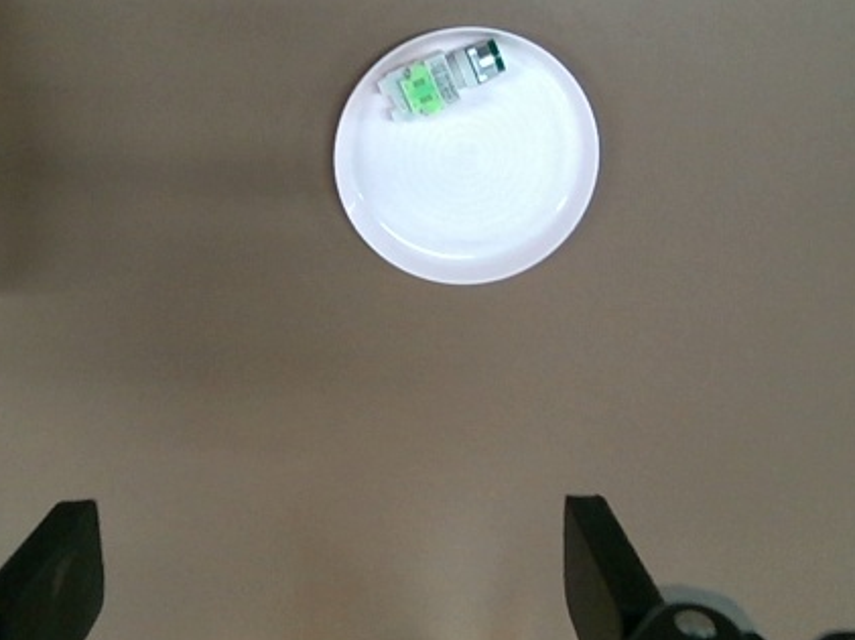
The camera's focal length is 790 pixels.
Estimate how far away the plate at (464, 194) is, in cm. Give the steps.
Actual size: about 18.3 cm
Edges: (336, 155), (598, 155)
Apparent size = 598 - 336 = 262 px
Distance from the camera = focal length * actual size / apparent size = 790 * 18.3 / 262 = 55.2 cm
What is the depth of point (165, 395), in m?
0.64
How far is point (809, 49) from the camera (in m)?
0.54
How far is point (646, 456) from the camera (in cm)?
64.3
